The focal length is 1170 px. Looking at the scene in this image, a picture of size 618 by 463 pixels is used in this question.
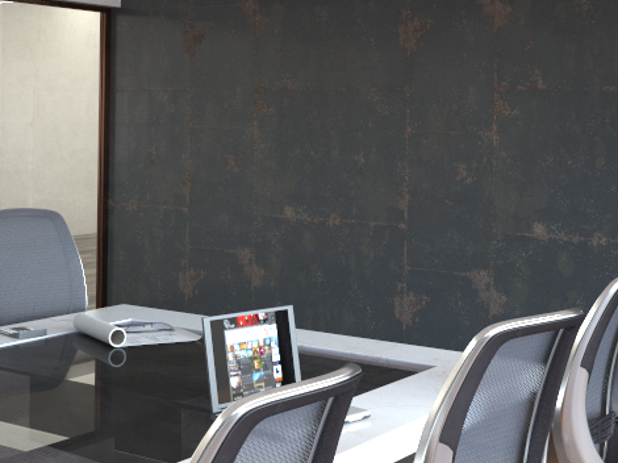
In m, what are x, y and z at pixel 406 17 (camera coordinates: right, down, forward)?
(0.64, -1.41, 7.69)

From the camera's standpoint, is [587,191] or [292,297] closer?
[587,191]

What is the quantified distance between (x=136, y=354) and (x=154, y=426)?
955 millimetres

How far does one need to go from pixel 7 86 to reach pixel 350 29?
2471 millimetres

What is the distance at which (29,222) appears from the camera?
5052mm

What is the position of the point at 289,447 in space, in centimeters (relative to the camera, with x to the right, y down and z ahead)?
(-4, 38, 214)

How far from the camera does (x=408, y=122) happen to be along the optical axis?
25.4 ft

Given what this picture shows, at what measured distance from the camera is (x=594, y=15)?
706 cm

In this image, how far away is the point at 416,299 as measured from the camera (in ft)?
25.6

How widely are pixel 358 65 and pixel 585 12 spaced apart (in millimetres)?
1557

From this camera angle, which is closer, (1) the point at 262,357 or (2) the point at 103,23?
(1) the point at 262,357

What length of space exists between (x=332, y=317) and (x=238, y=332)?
4846mm

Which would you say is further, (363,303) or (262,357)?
(363,303)

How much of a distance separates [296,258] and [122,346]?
4.08 metres

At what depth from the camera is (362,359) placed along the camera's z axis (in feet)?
13.6

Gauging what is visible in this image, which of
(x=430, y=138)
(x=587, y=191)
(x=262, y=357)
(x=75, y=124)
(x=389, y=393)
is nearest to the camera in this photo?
(x=262, y=357)

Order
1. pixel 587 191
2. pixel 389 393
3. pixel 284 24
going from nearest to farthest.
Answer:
pixel 389 393 → pixel 587 191 → pixel 284 24

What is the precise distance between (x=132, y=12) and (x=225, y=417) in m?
7.44

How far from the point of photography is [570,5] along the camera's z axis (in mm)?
7130

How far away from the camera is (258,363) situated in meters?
3.38

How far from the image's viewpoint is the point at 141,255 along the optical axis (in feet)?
29.5

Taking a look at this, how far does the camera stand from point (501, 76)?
7388 millimetres

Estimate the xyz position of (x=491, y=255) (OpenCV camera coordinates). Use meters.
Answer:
(1.13, 0.14, 7.52)
